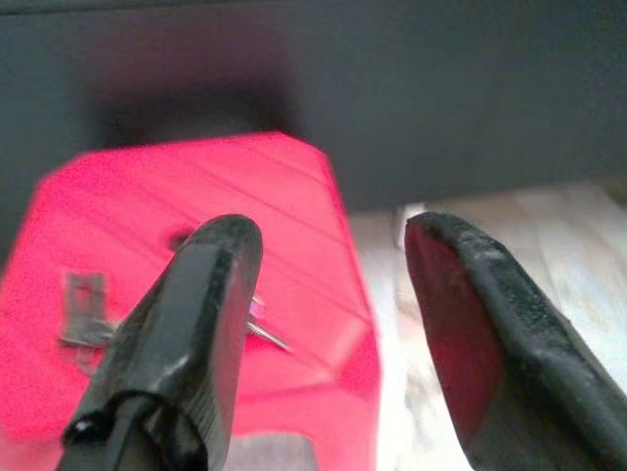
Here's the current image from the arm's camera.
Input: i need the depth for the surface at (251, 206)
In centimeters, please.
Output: 33.0
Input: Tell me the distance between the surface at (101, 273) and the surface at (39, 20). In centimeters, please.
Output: 24.6
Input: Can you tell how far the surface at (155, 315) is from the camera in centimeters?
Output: 6.2
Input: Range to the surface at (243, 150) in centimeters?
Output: 36.9
